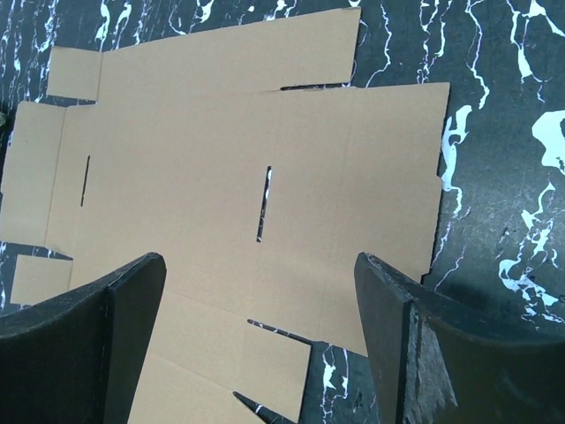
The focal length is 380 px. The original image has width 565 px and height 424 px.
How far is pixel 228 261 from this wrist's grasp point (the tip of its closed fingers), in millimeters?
170

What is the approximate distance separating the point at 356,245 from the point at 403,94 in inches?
4.03

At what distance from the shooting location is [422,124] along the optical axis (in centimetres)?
24.0

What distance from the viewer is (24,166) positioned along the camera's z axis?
465 mm

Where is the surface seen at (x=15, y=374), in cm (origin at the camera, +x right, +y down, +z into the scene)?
(-4.5, 2.8, 6.3)

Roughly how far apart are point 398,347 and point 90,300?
78 mm

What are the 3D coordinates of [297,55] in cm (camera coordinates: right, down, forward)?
(1.1, -12.2, 29.8)

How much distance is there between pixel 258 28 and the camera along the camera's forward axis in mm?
322

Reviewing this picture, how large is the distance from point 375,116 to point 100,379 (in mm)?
224

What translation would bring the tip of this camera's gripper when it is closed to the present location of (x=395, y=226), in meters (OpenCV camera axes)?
(0.081, -0.010, 0.094)

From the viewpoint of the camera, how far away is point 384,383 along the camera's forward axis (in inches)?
4.43

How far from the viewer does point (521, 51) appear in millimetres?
218

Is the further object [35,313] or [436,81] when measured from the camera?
[436,81]

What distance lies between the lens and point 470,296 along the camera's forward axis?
0.716 feet

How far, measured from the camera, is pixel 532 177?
0.684 ft

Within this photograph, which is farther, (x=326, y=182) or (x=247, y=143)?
(x=247, y=143)

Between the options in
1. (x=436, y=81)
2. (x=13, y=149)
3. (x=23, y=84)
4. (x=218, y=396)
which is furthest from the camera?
(x=23, y=84)

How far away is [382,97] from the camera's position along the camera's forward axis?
0.257 m

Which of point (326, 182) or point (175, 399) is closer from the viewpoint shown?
point (326, 182)

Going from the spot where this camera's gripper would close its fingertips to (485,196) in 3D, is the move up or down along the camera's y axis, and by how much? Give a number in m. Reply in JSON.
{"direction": "up", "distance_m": 0.028}

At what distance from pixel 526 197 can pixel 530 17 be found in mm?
103

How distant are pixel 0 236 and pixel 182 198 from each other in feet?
0.924

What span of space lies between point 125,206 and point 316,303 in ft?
0.769

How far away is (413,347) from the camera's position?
0.089 meters

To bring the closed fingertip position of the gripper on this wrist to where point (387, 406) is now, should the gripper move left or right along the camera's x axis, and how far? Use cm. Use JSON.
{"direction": "right", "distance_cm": 4.0}

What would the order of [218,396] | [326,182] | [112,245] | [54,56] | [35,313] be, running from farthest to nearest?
1. [54,56]
2. [112,245]
3. [218,396]
4. [326,182]
5. [35,313]

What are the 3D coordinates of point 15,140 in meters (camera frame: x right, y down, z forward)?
(-0.329, -0.088, 0.464)
